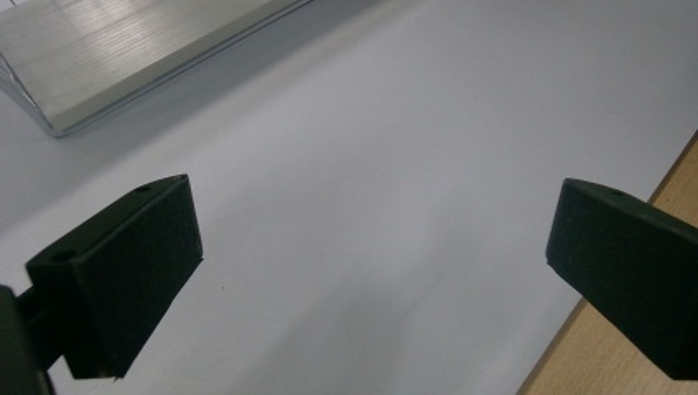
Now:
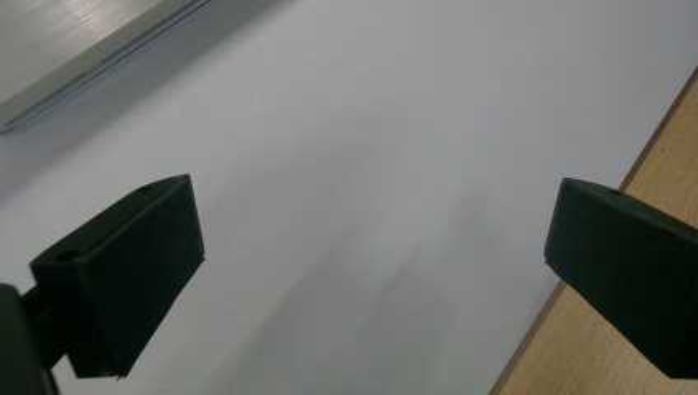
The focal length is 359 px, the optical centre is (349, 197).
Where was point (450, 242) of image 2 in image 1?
[471, 269]
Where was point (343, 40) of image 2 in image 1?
[376, 77]
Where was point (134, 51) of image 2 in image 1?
[182, 73]
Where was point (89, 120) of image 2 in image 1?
[138, 132]
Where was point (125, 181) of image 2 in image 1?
hidden
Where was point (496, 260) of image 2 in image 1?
[513, 289]
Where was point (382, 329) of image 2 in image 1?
[406, 345]
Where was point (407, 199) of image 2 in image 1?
[432, 227]
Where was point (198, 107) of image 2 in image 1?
[240, 128]
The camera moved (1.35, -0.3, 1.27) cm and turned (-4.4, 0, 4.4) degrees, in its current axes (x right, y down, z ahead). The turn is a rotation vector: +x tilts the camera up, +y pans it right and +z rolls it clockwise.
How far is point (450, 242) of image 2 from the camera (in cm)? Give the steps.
Match in image 1: (471, 269)
Lens distortion: small
Corrected for the turn = (471, 269) rotated by (4.4, 0, -4.4) degrees = (474, 231)
Shift in x = 474 - 450 = 24 px
Pixels from centre = 474 - 349 = 125 px
Depth = (focal length × move right - pixels from centre × move ahead) / shift = (359 × 1.35 - 125 × 1.27) / 24 = (484.65 - 158.75) / 24 = 325.9 / 24 = 13.6 cm
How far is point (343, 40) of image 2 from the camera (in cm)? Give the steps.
Match in image 1: (376, 77)
Lens distortion: small
Corrected for the turn = (376, 77) rotated by (4.4, 0, -4.4) degrees = (366, 44)
Shift in x = 366 - 343 = 23 px
Pixels from centre = 366 - 349 = 17 px
Depth = (focal length × move right - pixels from centre × move ahead) / shift = (359 × 1.35 - 17 × 1.27) / 23 = (484.65 - 21.59) / 23 = 463.06 / 23 = 20.1 cm
